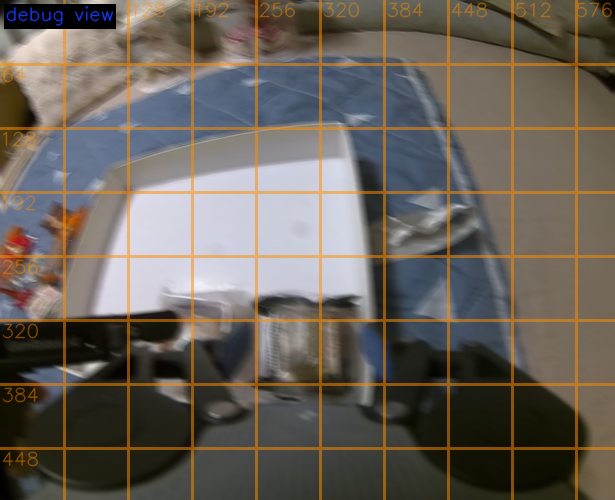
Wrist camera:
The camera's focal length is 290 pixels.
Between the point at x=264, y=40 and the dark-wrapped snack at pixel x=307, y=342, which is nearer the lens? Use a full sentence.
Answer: Measured from the camera, the closer of the dark-wrapped snack at pixel x=307, y=342 and the point at x=264, y=40 is the dark-wrapped snack at pixel x=307, y=342.
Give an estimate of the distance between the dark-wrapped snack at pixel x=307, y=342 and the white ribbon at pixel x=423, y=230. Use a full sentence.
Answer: The distance separating the dark-wrapped snack at pixel x=307, y=342 and the white ribbon at pixel x=423, y=230 is roughly 15.3 centimeters.
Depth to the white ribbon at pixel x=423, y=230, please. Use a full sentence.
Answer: Measured from the camera, the white ribbon at pixel x=423, y=230 is 25.7 centimeters away.
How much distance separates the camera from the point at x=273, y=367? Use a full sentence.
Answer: The depth of the point at x=273, y=367 is 19.6 centimeters.
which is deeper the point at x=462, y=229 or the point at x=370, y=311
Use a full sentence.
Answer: Of the point at x=462, y=229 and the point at x=370, y=311, the camera is farther from the point at x=462, y=229.
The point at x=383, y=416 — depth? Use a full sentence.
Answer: Seen from the camera, the point at x=383, y=416 lies at a depth of 5.5 centimeters.
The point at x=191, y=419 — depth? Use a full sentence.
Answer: Along the camera's viewing axis, the point at x=191, y=419 is 5.1 centimeters out.
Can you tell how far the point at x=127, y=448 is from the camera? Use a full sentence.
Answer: The distance from the camera to the point at x=127, y=448 is 3.8 centimeters.
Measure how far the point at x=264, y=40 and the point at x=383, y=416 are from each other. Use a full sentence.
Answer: In the real scene, the point at x=264, y=40 and the point at x=383, y=416 are separated by 69.8 centimeters, point to point.
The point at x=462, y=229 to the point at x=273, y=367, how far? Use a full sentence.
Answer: Going straight from the point at x=462, y=229 to the point at x=273, y=367 covers 20.1 centimeters.
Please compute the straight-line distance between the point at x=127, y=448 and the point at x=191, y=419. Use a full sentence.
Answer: A straight line from the point at x=127, y=448 to the point at x=191, y=419 would be 1.7 centimeters long.
